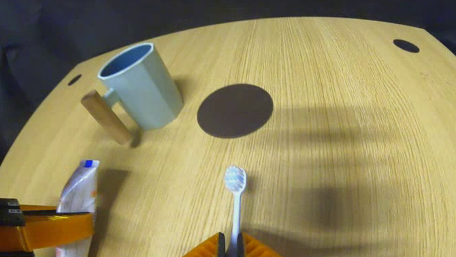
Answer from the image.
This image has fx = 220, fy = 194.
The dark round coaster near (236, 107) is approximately 9 cm in width.
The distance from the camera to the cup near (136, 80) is 20 cm.
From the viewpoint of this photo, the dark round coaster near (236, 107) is 24 cm away.
